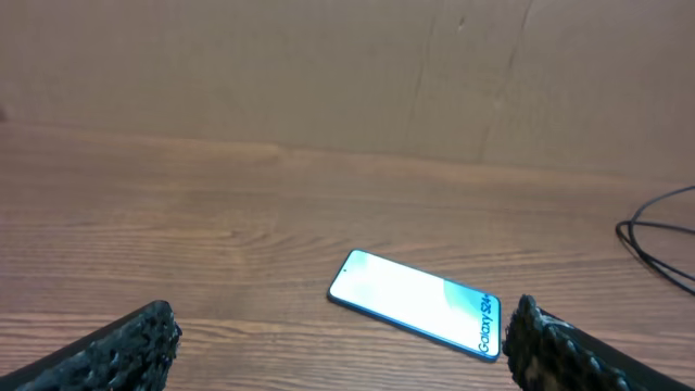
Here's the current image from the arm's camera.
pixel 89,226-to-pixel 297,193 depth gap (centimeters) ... 10.8
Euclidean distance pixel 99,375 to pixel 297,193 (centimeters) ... 42.7
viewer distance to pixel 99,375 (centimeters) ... 6.8
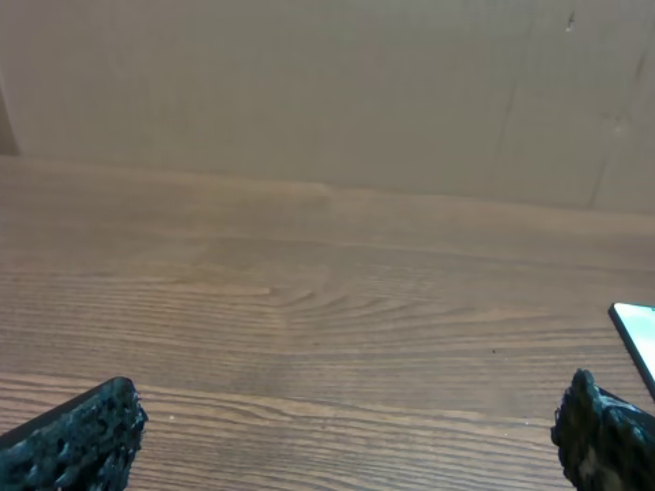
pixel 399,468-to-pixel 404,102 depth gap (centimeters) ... 30.7
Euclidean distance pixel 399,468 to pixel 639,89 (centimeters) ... 54.6
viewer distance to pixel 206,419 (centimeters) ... 29.1
